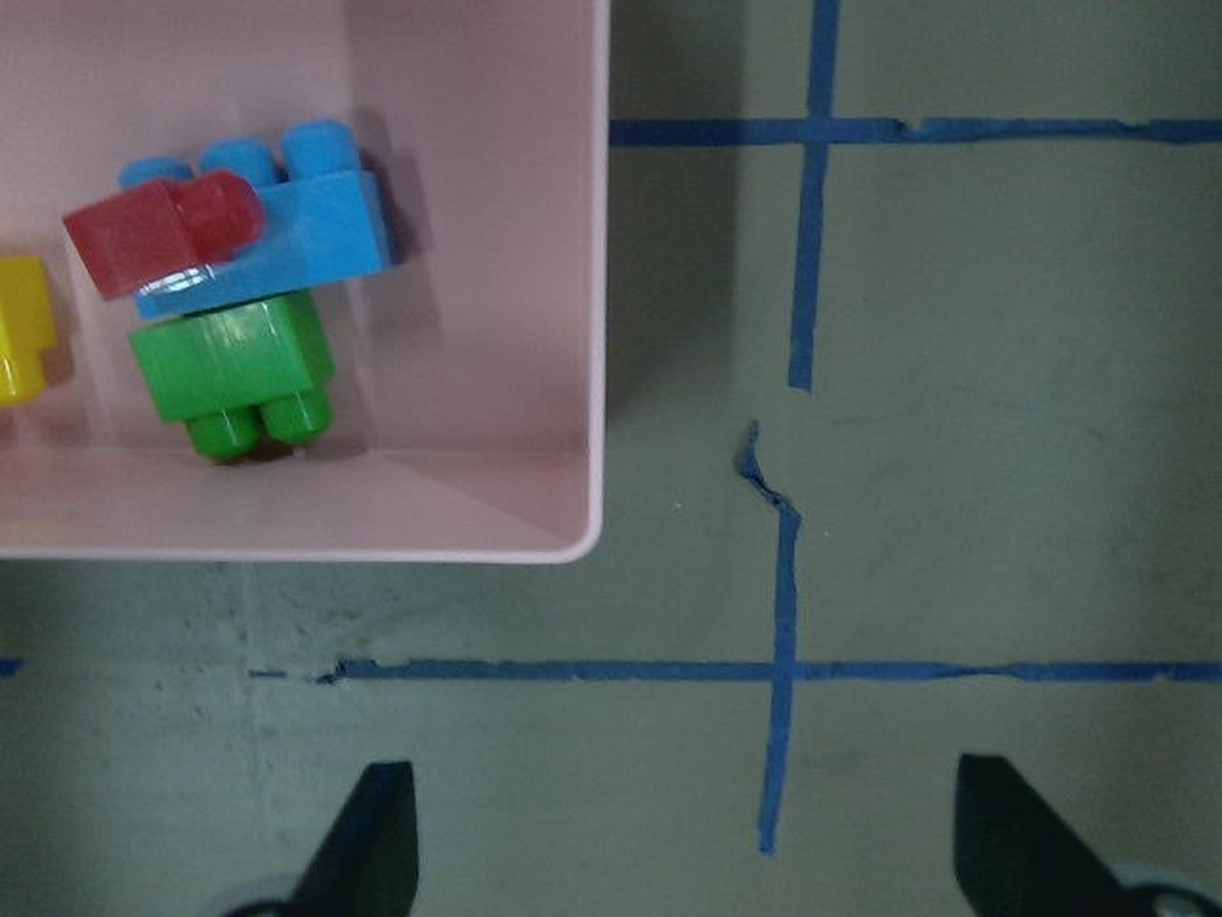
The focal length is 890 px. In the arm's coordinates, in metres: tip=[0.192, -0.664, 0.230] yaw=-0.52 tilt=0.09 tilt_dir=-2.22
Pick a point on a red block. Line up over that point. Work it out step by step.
Red block: pixel (159, 230)
Spot straight below the gripper: (648, 484)
Gap right in the picture ≈ -0.169 m
Gap up in the picture ≈ 0.108 m
Picture right, in the arm's axes = (cos(yaw), sin(yaw)) = (cos(-0.52), sin(-0.52)) = (0.868, -0.497)
Picture up, in the arm's axes = (-sin(yaw), cos(yaw)) = (0.497, 0.868)
Move = gap right × picture right + gap up × picture up = -0.169 × (0.868, -0.497) + 0.108 × (0.497, 0.868) = (-0.093, 0.178) m
Target = tip + move = (0.192, -0.664) + (-0.093, 0.178) = (0.099, -0.486) m
Length of the move = √((-0.093)² + 0.178²) = 0.201 m
Already lined up (within 0.02 m)? 0.201 ≥ 0.02, so no
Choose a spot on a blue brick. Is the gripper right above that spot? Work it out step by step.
Blue brick: pixel (325, 237)
Spot straight below the gripper: (648, 484)
Gap right in the picture ≈ -0.119 m
Gap up in the picture ≈ 0.106 m
Picture right, in the arm's axes = (cos(yaw), sin(yaw)) = (cos(-0.52), sin(-0.52)) = (0.868, -0.497)
Picture up, in the arm's axes = (-sin(yaw), cos(yaw)) = (0.497, 0.868)
Move = gap right × picture right + gap up × picture up = -0.119 × (0.868, -0.497) + 0.106 × (0.497, 0.868) = (-0.051, 0.151) m
Target = tip + move = (0.192, -0.664) + (-0.051, 0.151) = (0.141, -0.513) m
Length of the move = √((-0.051)² + 0.151²) = 0.159 m
Lined up (within 0.02 m)? 0.159 ≥ 0.02, so no
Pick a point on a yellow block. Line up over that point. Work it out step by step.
Yellow block: pixel (27, 323)
Spot straight below the gripper: (648, 484)
Gap right in the picture ≈ -0.250 m
Gap up in the picture ≈ 0.076 m
Picture right, in the arm's axes = (cos(yaw), sin(yaw)) = (cos(-0.52), sin(-0.52)) = (0.868, -0.497)
Picture up, in the arm's axes = (-sin(yaw), cos(yaw)) = (0.497, 0.868)
Move = gap right × picture right + gap up × picture up = -0.250 × (0.868, -0.497) + 0.076 × (0.497, 0.868) = (-0.179, 0.190) m
Target = tip + move = (0.192, -0.664) + (-0.179, 0.190) = (0.013, -0.474) m
Length of the move = √((-0.179)² + 0.190²) = 0.261 m
Already lined up (within 0.02 m)? 0.261 ≥ 0.02, so no
